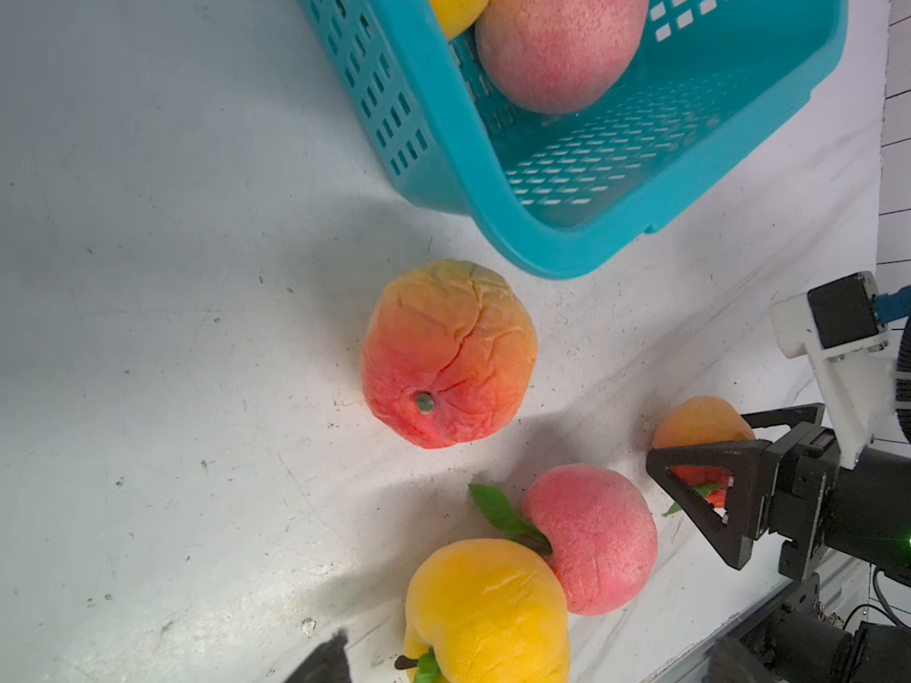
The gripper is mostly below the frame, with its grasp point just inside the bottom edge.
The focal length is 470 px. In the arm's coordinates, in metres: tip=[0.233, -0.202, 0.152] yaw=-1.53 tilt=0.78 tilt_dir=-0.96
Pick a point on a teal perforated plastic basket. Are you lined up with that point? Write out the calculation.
Teal perforated plastic basket: at (577, 181)
Where the gripper would land if lowered vertically: (312, 500)
Gap right in the image ~ 0.077 m
Gap up in the image ~ 0.118 m
Image right, in the arm's axes = (cos(yaw), sin(yaw)) = (cos(-1.53), sin(-1.53)) = (0.041, -0.999)
Image up, in the arm's axes = (-sin(yaw), cos(yaw)) = (0.999, 0.041)
Move = gap right * image right + gap up * image up = 0.077 * (0.041, -0.999) + 0.118 * (0.999, 0.041) = (0.121, -0.072) m
Goal = tip + move = (0.233, -0.202) + (0.121, -0.072) = (0.354, -0.274) m
Length of the move = sqrt(0.121**2 + (-0.072)**2) = 0.141 m
Lined up (within 0.02 m)? 0.141 >= 0.02, so no
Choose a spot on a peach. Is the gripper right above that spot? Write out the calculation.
Peach: at (448, 343)
Where the gripper would land if lowered vertically: (312, 500)
Gap right in the image ~ 0.029 m
Gap up in the image ~ 0.061 m
Image right, in the arm's axes = (cos(yaw), sin(yaw)) = (cos(-1.53), sin(-1.53)) = (0.041, -0.999)
Image up, in the arm's axes = (-sin(yaw), cos(yaw)) = (0.999, 0.041)
Move = gap right * image right + gap up * image up = 0.029 * (0.041, -0.999) + 0.061 * (0.999, 0.041) = (0.062, -0.026) m
Goal = tip + move = (0.233, -0.202) + (0.062, -0.026) = (0.295, -0.228) m
Length of the move = sqrt(0.062**2 + (-0.026)**2) = 0.067 m
Lined up (within 0.02 m)? 0.067 >= 0.02, so no
